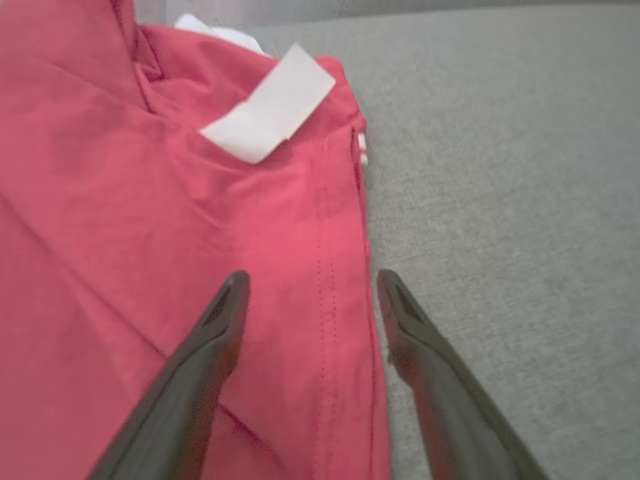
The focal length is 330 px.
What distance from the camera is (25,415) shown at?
97mm

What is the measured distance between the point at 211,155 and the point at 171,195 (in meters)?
0.027

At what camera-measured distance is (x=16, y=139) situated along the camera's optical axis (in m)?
0.118

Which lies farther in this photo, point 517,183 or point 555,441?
point 517,183

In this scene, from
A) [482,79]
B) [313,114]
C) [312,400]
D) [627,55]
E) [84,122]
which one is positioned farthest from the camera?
[627,55]

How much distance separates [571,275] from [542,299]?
0.020 metres

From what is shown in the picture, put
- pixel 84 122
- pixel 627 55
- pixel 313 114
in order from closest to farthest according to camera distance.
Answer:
pixel 84 122
pixel 313 114
pixel 627 55

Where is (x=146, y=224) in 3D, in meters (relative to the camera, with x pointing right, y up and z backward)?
(-0.066, 0.006, -0.122)

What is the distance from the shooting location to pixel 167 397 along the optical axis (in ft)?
0.207

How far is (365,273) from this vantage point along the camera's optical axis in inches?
5.05

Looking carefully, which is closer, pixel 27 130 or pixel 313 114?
pixel 27 130

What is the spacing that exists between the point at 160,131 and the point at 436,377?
0.143m

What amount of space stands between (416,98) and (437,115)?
0.019m

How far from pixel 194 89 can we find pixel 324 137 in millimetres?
67

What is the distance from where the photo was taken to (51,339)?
10.7 centimetres

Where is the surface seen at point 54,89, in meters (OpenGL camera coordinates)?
(-0.107, 0.061, -0.127)

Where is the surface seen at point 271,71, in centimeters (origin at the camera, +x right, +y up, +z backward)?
(-2.3, 8.2, -15.9)

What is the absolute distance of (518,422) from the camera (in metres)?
0.114

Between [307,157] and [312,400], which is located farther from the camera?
[307,157]

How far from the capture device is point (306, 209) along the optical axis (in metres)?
0.142

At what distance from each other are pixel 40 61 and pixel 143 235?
8.7cm

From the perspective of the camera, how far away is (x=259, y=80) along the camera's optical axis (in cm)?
16.1

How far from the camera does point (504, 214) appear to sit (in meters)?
0.159
